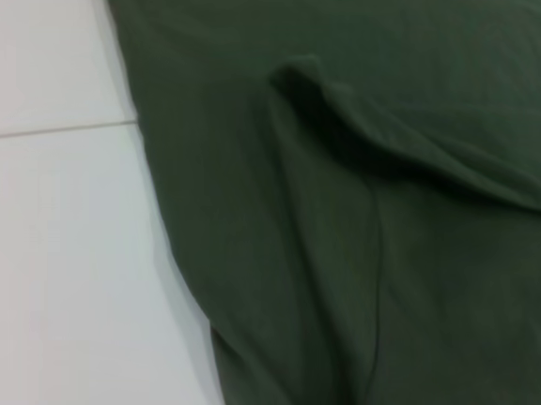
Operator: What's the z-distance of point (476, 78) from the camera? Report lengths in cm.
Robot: 33.0 centimeters
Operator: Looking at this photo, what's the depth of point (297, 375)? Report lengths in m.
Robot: 0.218 meters
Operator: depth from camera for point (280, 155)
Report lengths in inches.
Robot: 10.7 inches
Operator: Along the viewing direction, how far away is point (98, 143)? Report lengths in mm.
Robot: 263 millimeters
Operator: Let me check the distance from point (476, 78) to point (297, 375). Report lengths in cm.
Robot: 20.7 centimeters
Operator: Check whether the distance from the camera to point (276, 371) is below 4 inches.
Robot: no
